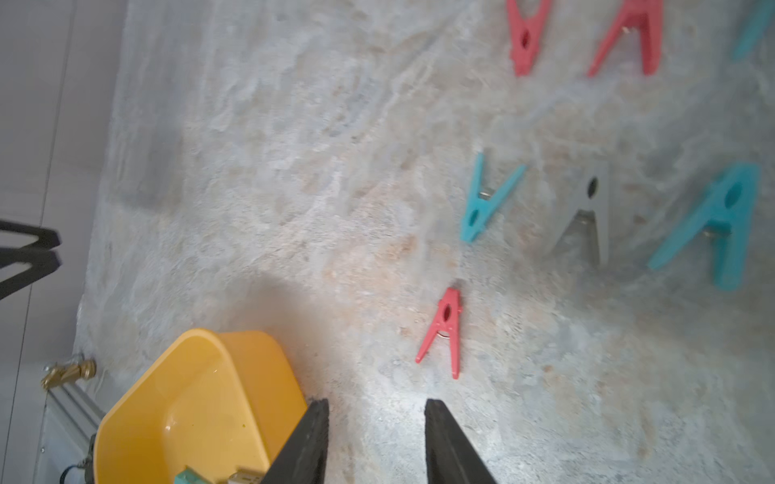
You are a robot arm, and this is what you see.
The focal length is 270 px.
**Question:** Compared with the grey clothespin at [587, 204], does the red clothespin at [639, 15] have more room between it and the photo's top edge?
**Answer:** No

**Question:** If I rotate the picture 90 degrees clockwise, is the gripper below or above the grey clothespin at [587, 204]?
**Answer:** Above

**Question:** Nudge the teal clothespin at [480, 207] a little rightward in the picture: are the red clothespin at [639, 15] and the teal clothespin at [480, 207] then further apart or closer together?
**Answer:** Closer together

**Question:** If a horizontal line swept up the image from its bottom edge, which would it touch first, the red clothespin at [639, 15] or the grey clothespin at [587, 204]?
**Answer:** The grey clothespin

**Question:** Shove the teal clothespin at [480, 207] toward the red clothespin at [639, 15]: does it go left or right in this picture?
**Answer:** Right

